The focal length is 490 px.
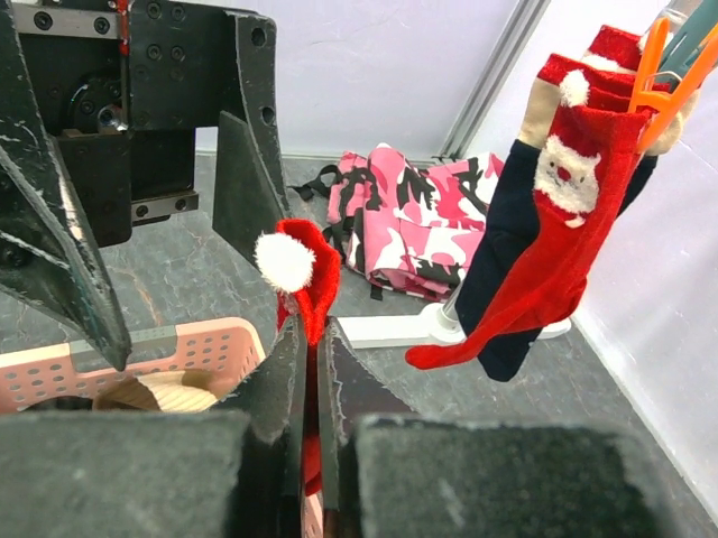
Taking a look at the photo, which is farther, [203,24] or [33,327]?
[33,327]

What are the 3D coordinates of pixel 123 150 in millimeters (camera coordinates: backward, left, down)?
(-190, 96, -48)

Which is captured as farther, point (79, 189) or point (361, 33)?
point (361, 33)

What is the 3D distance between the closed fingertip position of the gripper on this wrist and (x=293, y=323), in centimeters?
1.8

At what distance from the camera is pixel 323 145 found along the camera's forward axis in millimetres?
839

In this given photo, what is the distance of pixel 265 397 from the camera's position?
0.274 feet

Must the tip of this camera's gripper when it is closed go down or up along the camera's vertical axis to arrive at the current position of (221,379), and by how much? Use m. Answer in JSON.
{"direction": "down", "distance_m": 0.087}

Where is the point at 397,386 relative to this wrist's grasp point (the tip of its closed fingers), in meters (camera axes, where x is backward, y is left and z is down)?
(-0.374, -0.054, 0.108)

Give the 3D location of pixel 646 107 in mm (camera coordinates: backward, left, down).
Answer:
(-241, -136, -77)

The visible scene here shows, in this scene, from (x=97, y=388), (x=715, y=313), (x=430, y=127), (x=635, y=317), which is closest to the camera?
(x=97, y=388)

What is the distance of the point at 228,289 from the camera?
1.751 ft

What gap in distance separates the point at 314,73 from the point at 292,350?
70.0 centimetres

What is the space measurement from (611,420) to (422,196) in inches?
14.62

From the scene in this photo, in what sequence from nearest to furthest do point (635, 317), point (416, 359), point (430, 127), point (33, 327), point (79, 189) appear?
point (79, 189)
point (416, 359)
point (33, 327)
point (635, 317)
point (430, 127)

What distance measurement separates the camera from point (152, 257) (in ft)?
1.737

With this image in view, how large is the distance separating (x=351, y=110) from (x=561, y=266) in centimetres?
60.2

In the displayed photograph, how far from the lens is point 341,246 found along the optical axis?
2.057ft

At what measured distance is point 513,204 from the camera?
0.341 m

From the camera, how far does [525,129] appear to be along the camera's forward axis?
324mm

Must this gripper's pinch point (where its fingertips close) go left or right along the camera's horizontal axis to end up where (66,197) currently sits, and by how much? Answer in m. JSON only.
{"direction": "left", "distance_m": 0.076}

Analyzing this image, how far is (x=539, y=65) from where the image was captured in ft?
2.510

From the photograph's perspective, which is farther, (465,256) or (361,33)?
(361,33)

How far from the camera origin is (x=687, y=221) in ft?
1.917

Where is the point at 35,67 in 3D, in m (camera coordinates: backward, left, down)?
(-0.158, 0.112, -0.070)

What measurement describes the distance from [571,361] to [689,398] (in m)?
0.125

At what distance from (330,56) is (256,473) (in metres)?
0.756

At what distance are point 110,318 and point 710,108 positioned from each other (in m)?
0.652
